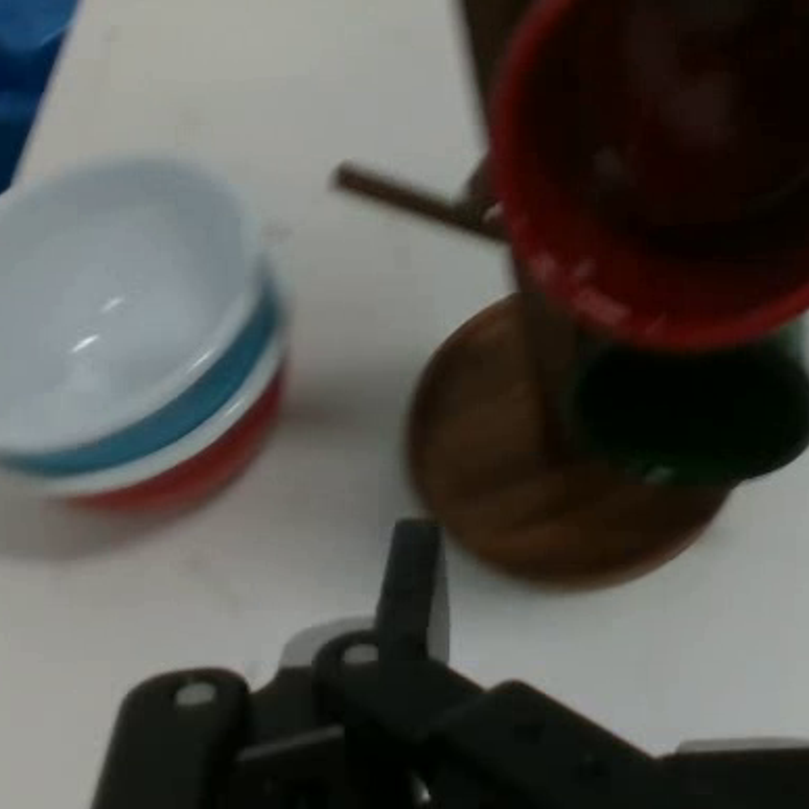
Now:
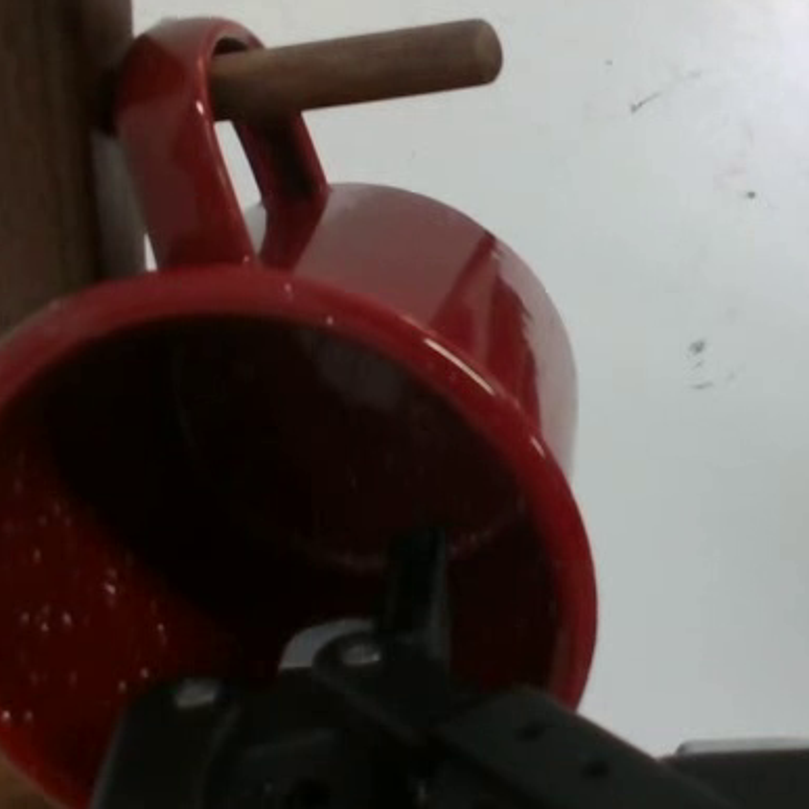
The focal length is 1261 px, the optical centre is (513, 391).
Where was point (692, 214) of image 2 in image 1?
out of view
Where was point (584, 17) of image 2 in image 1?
out of view
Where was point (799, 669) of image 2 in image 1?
out of view
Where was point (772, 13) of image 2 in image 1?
out of view
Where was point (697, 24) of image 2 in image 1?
out of view
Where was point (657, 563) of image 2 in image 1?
out of view
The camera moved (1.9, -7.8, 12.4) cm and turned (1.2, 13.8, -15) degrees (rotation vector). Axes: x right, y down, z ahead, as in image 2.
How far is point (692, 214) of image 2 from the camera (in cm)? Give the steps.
In image 1: out of view, so can't triangulate
Estimated depth ~ 60.6 cm
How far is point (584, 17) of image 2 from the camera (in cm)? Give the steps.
In image 1: out of view, so can't triangulate
Estimated depth ~ 67.0 cm
